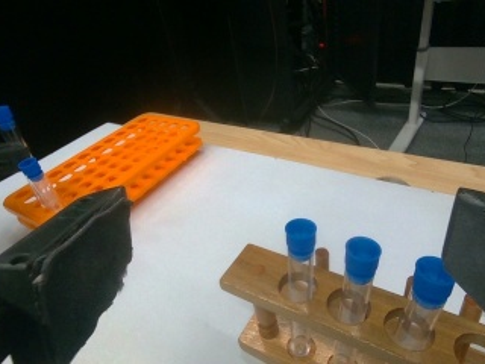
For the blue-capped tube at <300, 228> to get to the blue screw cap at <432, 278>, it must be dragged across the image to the right.
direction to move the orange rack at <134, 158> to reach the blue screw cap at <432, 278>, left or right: right
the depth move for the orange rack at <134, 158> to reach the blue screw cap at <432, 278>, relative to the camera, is closer
